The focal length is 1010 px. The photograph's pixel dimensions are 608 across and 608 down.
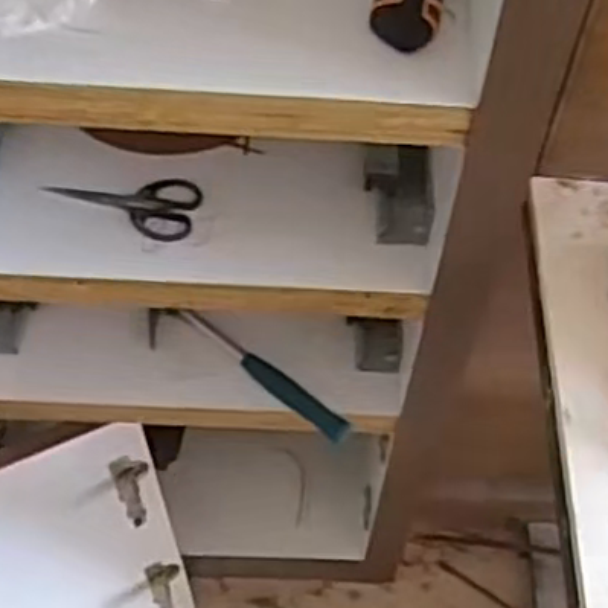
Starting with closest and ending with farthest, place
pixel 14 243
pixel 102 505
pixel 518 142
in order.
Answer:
pixel 518 142 < pixel 14 243 < pixel 102 505

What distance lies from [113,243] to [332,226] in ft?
0.600

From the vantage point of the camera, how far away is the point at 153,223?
2.747 ft

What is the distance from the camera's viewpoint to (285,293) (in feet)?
2.752

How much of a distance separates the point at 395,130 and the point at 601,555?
11.95 inches

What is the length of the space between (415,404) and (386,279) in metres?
0.172

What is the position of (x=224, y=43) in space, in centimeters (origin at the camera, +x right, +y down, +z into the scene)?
(-5.3, -17.4, 66.7)

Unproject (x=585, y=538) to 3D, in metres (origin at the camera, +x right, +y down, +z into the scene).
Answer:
(0.178, 0.148, 0.636)

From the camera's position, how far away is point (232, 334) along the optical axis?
39.67 inches

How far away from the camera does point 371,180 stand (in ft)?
2.831

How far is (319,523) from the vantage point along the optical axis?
1352 mm

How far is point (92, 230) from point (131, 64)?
20.5cm

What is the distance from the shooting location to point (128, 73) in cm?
66.0

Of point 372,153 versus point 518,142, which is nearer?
point 518,142

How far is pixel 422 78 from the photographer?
65.2 centimetres

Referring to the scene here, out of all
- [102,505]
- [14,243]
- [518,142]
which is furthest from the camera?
[102,505]

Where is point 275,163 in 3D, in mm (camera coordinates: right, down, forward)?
(-25, -123, 874)

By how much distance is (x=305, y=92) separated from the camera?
659 mm

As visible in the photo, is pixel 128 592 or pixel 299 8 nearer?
pixel 299 8

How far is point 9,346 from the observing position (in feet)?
3.325

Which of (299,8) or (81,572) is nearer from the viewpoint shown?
(299,8)

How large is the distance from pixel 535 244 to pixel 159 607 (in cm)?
74.4

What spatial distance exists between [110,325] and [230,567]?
0.506 metres
